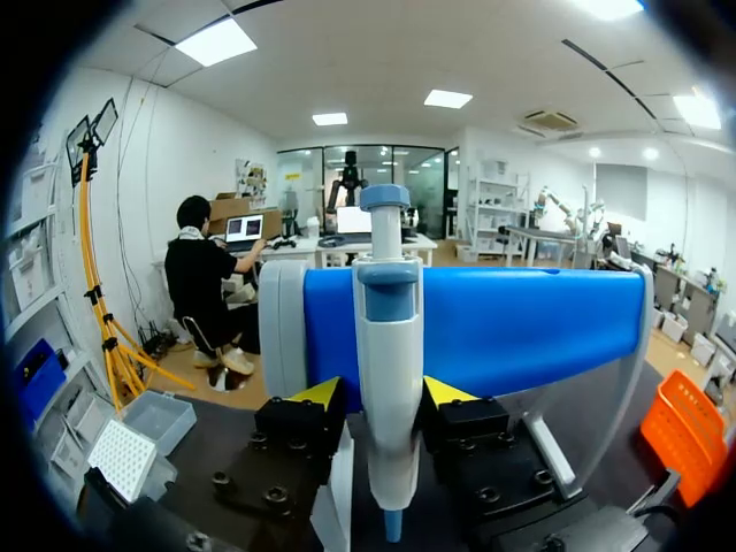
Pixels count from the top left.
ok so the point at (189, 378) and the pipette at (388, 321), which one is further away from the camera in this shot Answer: the point at (189, 378)
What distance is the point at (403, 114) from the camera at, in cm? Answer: 355 centimeters
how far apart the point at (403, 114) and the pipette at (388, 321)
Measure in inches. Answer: 184 inches
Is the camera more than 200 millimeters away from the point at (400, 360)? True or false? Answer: false
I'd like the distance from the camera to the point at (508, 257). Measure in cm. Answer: 308 centimeters
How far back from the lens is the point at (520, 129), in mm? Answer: 3244 millimeters
